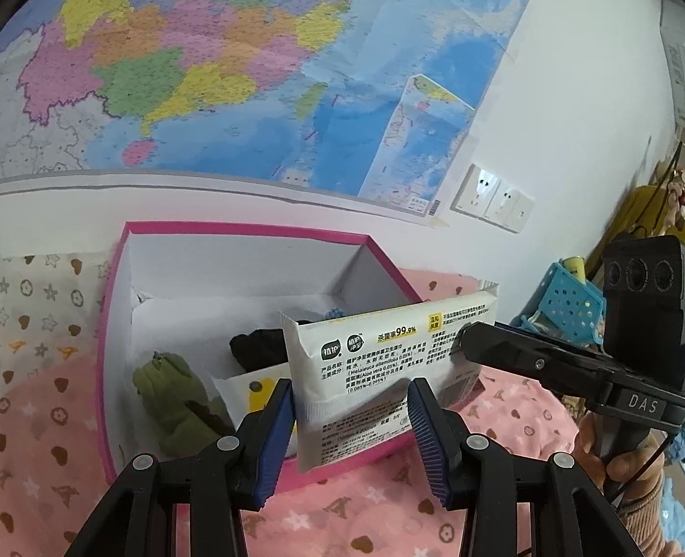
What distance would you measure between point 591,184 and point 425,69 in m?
0.682

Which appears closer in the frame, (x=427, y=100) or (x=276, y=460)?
(x=276, y=460)

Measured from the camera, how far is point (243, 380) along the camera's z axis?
8.44 inches

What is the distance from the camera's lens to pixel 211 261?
1.021 feet

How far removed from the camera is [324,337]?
9.9 centimetres

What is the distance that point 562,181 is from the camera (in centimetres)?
54.7

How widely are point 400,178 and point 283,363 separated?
0.289m

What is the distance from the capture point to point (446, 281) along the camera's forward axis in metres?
0.543

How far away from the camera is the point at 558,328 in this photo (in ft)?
2.498

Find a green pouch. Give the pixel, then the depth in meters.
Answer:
[177,390], 0.183 meters

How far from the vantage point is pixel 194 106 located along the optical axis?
0.780ft

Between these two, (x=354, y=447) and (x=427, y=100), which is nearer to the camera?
(x=354, y=447)

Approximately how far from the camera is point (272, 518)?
0.579ft

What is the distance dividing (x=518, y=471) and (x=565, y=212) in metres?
0.826

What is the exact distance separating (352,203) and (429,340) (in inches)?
11.90

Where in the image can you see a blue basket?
[572,302]

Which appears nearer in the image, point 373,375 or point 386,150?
point 373,375

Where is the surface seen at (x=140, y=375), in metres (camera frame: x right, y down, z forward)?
(-0.151, 0.068, 0.178)

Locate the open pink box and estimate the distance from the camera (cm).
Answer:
[255, 231], 31.3 cm

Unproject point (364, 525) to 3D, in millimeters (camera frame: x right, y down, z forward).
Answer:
(17, 209, 192)
